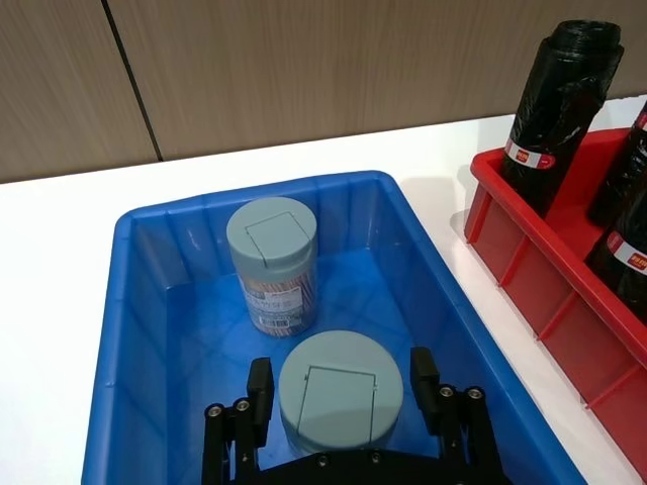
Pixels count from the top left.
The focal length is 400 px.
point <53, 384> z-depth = 10 inches
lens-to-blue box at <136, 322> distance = 8 inches
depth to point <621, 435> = 8 inches
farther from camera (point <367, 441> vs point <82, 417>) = point <82, 417>
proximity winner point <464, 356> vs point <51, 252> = point <464, 356>
